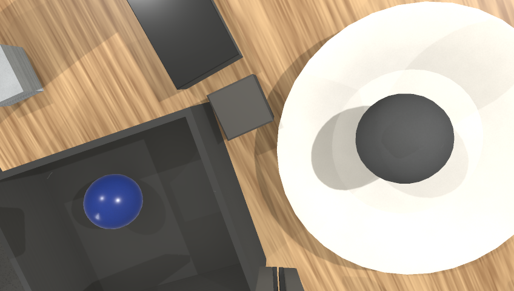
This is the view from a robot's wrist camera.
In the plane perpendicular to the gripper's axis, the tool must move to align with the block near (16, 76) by 182 mm left and 98 mm up.
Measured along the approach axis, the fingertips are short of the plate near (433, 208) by 82 mm.
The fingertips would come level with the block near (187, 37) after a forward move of 68 mm.
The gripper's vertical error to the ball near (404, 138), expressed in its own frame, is 64 mm up.
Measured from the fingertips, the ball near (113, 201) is 124 mm away.
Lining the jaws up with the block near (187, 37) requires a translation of 58 mm left and 123 mm up.
